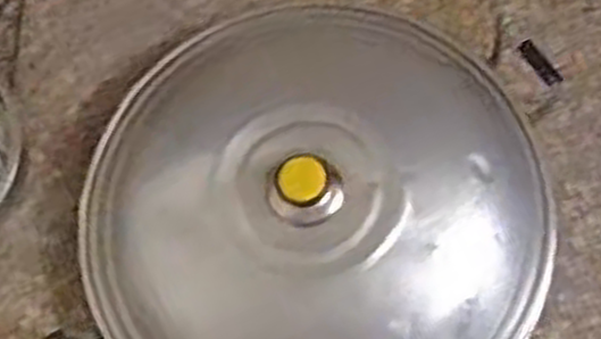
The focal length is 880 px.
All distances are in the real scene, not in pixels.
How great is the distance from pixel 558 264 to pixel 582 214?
1.95 inches

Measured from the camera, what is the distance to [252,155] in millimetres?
685

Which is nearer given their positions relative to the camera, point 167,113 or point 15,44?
point 167,113

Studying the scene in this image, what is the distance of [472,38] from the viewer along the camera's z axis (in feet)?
2.599

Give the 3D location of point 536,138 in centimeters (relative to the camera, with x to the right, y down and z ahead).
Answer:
(20.8, -2.8, 76.1)

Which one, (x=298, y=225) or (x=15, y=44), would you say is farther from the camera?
(x=15, y=44)

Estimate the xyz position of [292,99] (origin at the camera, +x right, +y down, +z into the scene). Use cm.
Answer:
(-0.5, -5.6, 71.3)

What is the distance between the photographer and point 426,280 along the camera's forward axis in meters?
0.662

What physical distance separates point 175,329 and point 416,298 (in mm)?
190

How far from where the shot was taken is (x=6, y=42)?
86.5 centimetres

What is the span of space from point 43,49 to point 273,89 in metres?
0.264

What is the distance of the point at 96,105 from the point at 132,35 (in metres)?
0.075

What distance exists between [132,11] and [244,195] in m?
0.276

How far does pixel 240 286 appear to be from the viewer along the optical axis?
0.679 m

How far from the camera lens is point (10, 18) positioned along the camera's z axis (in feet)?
2.857

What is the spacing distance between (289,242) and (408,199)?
97mm

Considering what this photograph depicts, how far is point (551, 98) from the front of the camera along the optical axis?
770mm

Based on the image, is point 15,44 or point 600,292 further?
point 15,44

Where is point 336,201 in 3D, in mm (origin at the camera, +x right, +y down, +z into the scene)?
(29, 25, 677)

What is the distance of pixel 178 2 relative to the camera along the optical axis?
86.2cm

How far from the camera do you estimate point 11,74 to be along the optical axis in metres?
0.856
